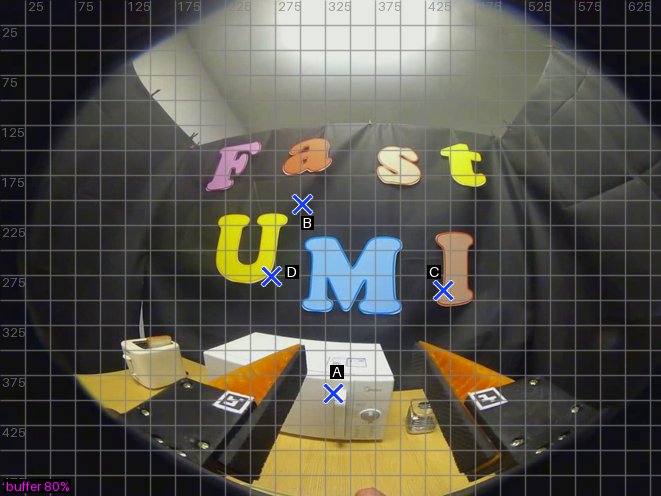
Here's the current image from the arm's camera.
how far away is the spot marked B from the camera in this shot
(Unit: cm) 86.4cm
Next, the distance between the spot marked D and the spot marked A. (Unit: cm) 55.4cm
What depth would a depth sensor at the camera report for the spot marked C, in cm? 67.5cm
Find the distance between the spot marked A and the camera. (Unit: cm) 32.8cm
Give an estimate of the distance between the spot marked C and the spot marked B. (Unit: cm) 63.3cm
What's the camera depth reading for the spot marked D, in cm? 80.4cm
